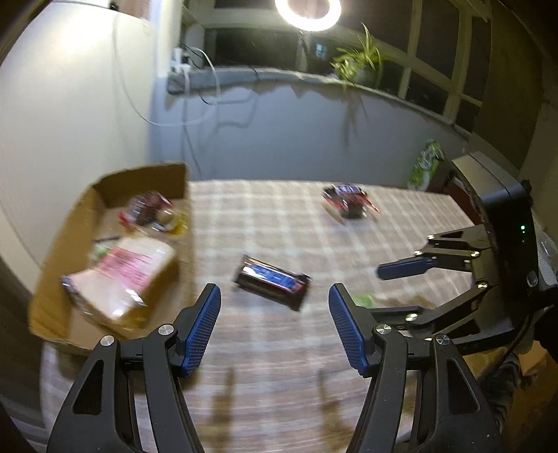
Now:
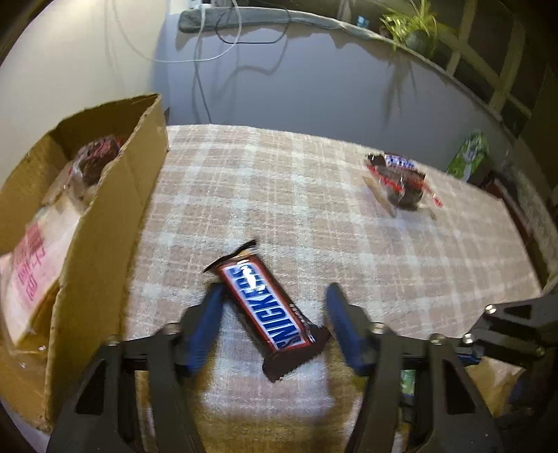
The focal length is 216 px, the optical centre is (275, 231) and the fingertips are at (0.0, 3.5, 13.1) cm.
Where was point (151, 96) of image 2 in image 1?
[181, 165]
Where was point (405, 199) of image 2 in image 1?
[352, 212]
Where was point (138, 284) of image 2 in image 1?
[198, 278]
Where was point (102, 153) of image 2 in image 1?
[152, 203]
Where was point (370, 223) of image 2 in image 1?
[328, 230]
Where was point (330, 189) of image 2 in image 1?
[300, 215]
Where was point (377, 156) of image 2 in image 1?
[329, 188]
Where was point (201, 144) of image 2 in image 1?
[214, 196]
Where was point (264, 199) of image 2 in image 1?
[262, 225]
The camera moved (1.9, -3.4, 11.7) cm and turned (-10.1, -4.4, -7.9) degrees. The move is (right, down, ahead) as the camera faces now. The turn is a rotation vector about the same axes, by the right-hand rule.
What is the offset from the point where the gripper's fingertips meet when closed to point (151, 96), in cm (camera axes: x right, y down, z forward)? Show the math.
In image 1: (181, 165)
Lens distortion: too large to triangulate
Estimated depth ~ 15.0 cm
Right of the camera ~ -11.8 cm
Down from the camera ~ -13.0 cm
Offset = (right, down, depth) - fingertips = (-11.8, -13.0, 15.0) - (0.0, 3.5, 13.1) = (-11.8, -16.5, 1.9) cm
Would the fingertips close on that exact spot? no
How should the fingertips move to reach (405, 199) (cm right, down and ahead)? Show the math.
In image 1: (352, 212)
Lens distortion: too large to triangulate
Estimated depth ~ 18.4 cm
Right of the camera ~ 13.0 cm
Down from the camera ~ -3.2 cm
Offset = (right, down, depth) - fingertips = (13.0, -3.2, 18.4) - (0.0, 3.5, 13.1) = (13.0, -6.7, 5.3) cm
Would the fingertips close on that exact spot? no
